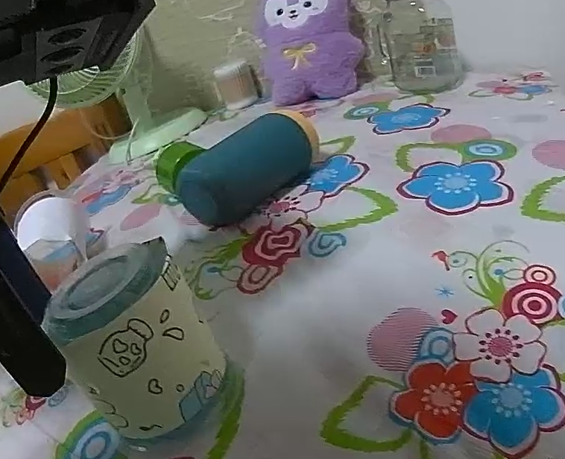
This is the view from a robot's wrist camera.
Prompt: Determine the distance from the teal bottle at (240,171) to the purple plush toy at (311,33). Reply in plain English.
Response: Close to 13.3 in.

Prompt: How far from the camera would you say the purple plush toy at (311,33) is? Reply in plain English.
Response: I'd estimate 22.9 in.

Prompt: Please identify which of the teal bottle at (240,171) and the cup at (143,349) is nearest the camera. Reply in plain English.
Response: The nearer one is the cup.

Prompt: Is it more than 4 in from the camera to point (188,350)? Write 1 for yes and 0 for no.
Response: 1

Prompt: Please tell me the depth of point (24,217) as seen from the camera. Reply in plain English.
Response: Close to 14.8 in.

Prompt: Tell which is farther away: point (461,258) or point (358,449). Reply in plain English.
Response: Probably point (461,258).

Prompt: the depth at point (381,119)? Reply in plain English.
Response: 18.7 in or so.

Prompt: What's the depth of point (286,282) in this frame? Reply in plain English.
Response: I'd say 10.3 in.

